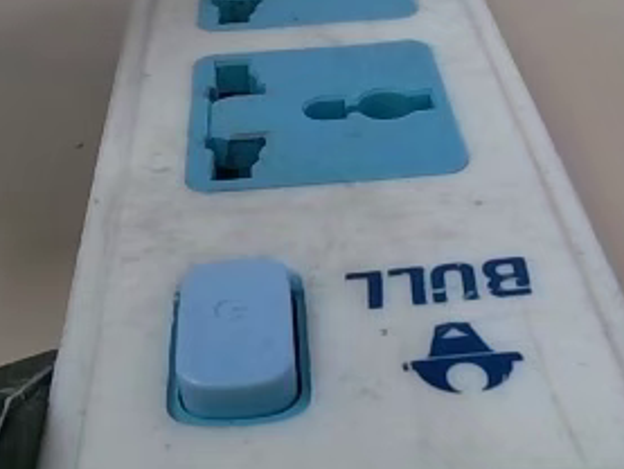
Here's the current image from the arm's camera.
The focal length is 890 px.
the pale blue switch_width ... 11mm
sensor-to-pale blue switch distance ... 78mm
